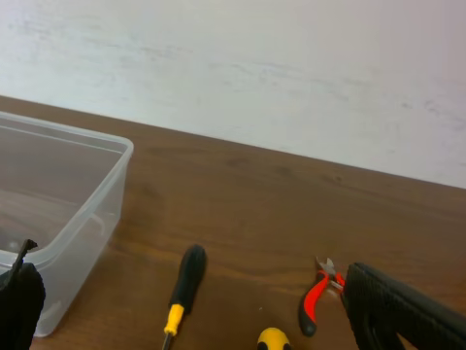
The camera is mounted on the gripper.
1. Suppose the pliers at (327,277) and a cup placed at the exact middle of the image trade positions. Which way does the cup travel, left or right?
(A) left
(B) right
B
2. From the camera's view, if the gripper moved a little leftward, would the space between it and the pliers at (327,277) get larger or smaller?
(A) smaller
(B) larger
B
